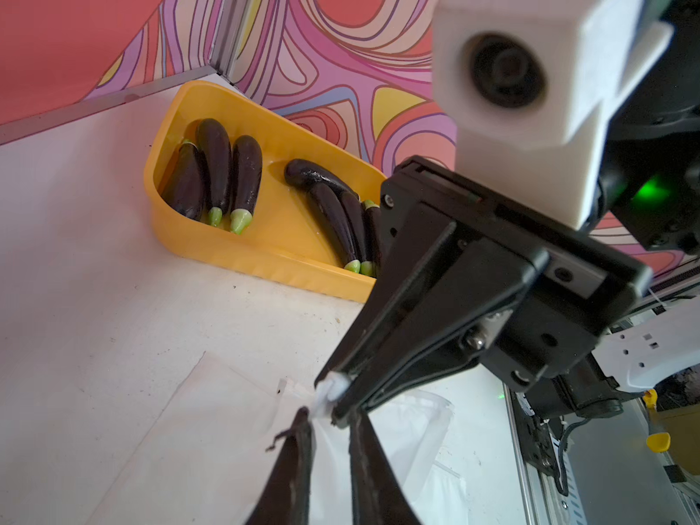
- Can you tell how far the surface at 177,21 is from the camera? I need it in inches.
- 16.8in
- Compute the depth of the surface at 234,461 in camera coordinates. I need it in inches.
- 9.2in
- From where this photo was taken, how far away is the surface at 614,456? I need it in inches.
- 23.6in
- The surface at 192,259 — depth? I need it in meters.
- 0.301m
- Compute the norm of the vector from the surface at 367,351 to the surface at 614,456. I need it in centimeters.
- 76.3cm
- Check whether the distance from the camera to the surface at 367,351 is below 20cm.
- yes
